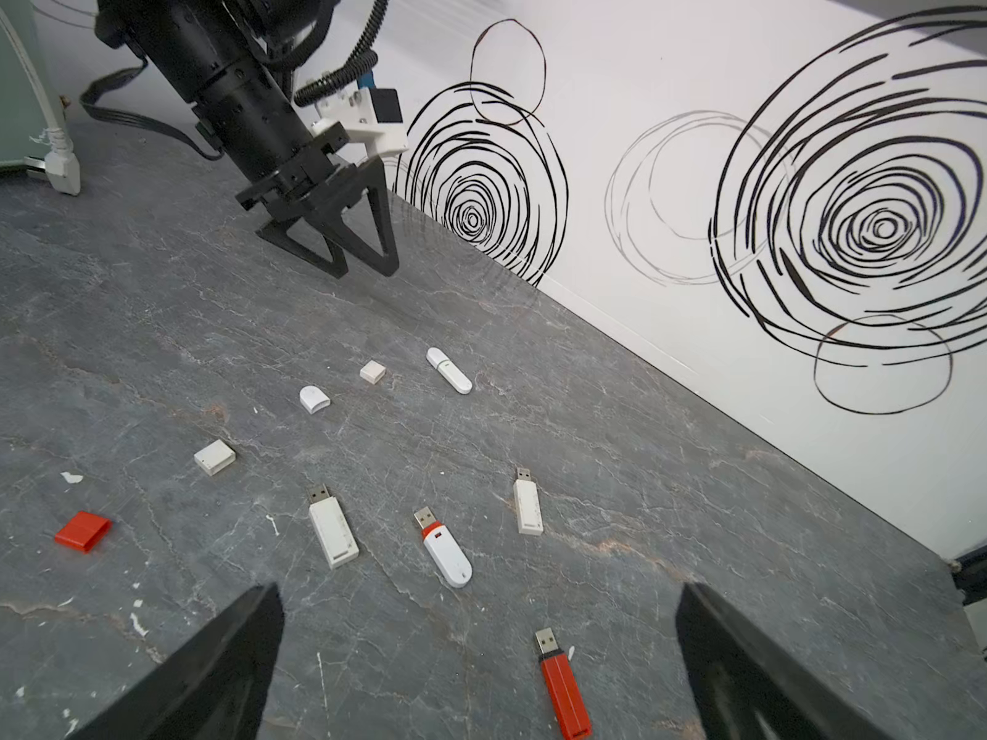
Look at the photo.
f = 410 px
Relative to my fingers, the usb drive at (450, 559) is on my left.
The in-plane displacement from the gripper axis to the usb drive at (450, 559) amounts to 2 cm to the left and 14 cm down.
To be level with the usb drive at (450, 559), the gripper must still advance 13 cm.
